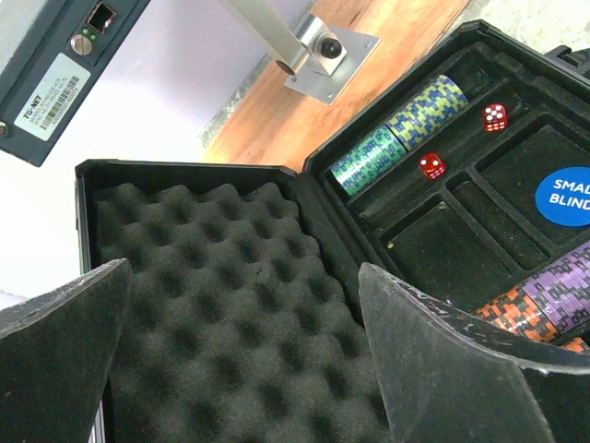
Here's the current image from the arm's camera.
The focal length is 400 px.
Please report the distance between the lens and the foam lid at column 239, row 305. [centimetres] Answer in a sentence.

The scene depth at the foam lid at column 239, row 305 is 29.4 centimeters.

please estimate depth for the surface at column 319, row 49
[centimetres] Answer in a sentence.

The distance from the camera to the surface at column 319, row 49 comes out to 47.0 centimeters.

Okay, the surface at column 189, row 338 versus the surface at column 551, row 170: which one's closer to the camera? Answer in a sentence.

In the comparison between the surface at column 189, row 338 and the surface at column 551, row 170, the closer to the camera is the surface at column 189, row 338.

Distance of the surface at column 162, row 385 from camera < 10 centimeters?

nope

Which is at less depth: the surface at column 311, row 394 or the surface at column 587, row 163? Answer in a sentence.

Between the surface at column 311, row 394 and the surface at column 587, row 163, the one that comes first in depth is the surface at column 311, row 394.

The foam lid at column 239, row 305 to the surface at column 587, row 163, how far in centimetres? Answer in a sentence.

The 3D distance between the foam lid at column 239, row 305 and the surface at column 587, row 163 comes to 28.9 centimeters.

